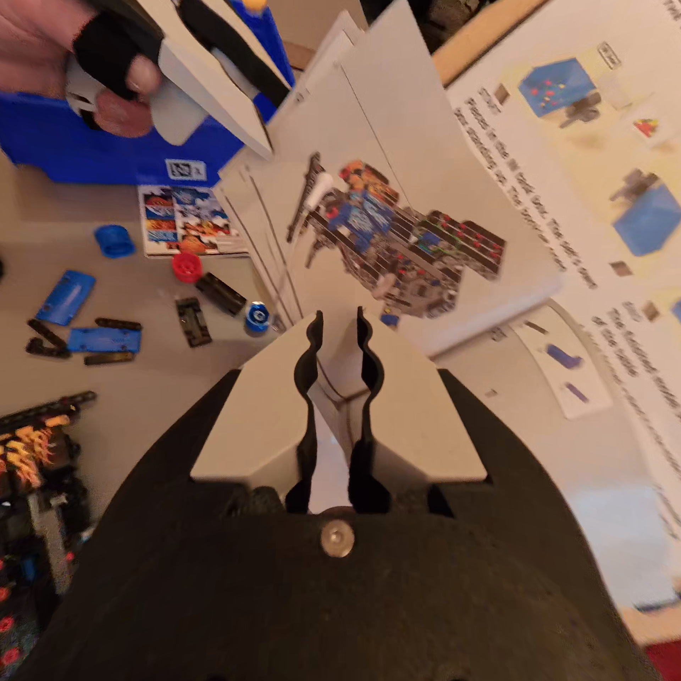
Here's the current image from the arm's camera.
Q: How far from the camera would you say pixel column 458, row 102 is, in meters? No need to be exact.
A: 0.15 m.
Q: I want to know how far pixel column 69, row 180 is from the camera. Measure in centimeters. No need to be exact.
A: 32 cm.
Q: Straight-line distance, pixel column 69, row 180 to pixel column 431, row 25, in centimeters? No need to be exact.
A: 295 cm.
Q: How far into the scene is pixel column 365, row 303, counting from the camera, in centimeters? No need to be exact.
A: 16 cm.
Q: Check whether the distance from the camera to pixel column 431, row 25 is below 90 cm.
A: No.
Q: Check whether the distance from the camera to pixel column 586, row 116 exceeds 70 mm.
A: Yes.
